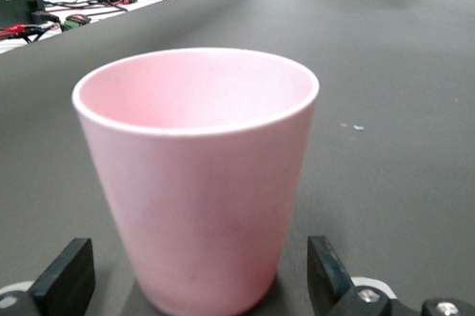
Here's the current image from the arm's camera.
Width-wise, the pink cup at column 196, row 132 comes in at 6.4 cm.
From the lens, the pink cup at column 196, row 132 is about 8.4 cm away.
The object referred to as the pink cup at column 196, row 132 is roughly 9.9 cm long.
